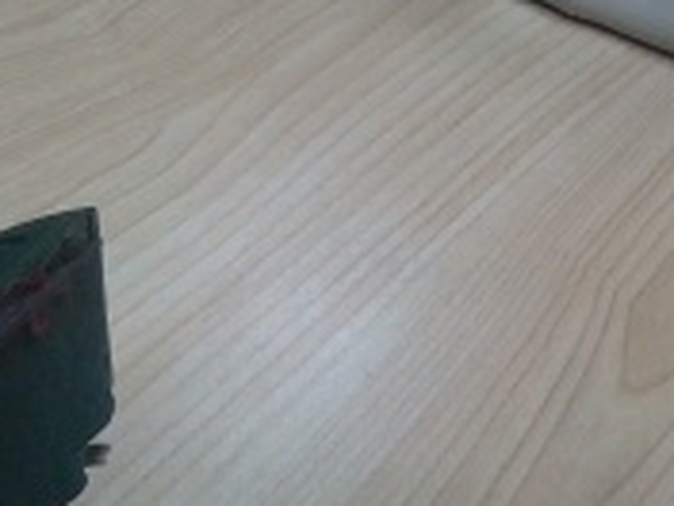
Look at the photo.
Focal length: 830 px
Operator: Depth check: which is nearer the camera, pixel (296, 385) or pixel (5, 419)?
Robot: Pixel (5, 419)
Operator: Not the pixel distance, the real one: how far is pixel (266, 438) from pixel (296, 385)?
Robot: 1.3 cm
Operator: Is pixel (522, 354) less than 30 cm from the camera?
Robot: Yes
